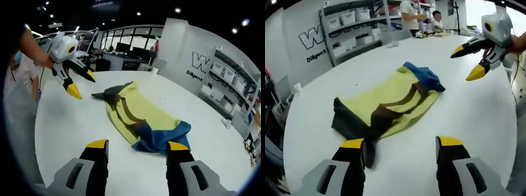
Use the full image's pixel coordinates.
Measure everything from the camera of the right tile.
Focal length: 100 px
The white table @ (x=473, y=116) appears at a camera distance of 19.5 cm.
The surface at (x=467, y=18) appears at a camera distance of 288.0 cm.
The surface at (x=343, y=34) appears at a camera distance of 195.2 cm.
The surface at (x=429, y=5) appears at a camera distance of 279.3 cm.
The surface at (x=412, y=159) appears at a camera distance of 16.3 cm.
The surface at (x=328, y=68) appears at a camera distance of 202.8 cm.
